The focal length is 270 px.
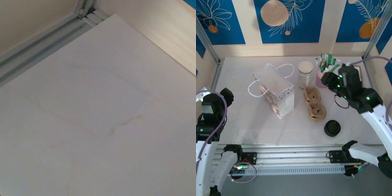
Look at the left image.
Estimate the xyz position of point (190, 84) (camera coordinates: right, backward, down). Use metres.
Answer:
(0.216, -0.621, -0.032)

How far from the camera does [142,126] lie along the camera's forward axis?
0.494m

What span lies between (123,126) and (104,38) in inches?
8.81

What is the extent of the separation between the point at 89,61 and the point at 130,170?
231 mm

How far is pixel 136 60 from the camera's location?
0.599 metres

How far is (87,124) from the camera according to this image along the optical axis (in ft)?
1.487

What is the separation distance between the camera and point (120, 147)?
0.450 metres

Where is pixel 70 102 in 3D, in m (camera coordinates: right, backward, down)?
(-0.047, -0.468, 0.007)

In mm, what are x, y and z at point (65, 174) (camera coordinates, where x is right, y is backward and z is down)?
(-47, -389, 110)

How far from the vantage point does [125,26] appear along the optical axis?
0.658 m

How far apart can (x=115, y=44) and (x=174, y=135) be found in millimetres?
237

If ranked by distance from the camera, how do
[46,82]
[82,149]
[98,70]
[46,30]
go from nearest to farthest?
[82,149]
[46,82]
[98,70]
[46,30]

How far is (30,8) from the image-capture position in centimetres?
50.3

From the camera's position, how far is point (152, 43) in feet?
2.156

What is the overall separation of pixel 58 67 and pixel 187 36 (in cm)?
30.7

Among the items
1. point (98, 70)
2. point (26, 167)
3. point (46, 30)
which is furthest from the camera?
point (46, 30)

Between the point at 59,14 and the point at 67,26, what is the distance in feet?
0.114

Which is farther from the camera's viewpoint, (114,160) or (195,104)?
(195,104)

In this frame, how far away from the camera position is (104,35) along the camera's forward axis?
609 mm

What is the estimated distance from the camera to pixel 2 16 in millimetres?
450

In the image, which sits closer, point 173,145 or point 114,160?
point 114,160

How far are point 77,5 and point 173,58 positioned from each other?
268 mm

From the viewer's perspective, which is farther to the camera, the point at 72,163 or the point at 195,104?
the point at 195,104
